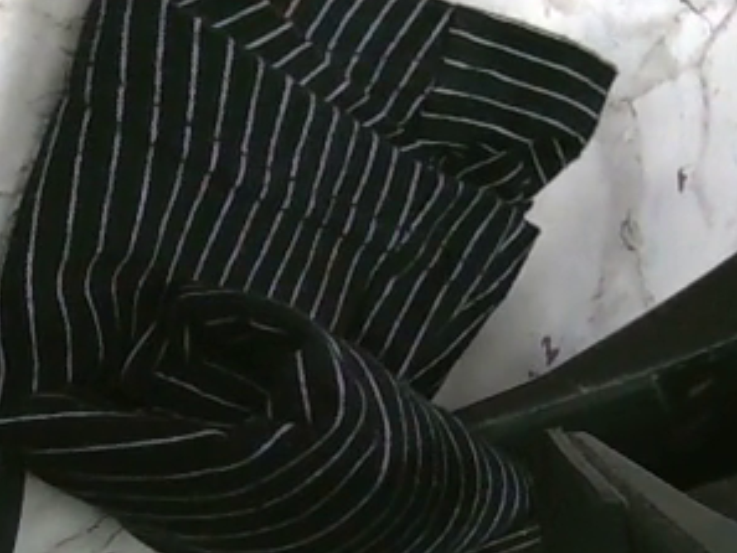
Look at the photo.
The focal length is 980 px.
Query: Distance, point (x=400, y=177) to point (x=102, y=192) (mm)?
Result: About 66 millimetres.
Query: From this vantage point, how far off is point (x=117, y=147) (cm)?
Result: Maybe 15.3 centimetres.
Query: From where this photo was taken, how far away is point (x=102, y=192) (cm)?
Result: Point (x=102, y=192) sits about 15.3 centimetres away.
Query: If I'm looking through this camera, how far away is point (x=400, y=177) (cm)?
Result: Around 19.8 centimetres.
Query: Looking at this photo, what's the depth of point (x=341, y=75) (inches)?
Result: About 7.3 inches.
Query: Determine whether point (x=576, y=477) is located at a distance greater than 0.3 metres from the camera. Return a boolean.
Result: False
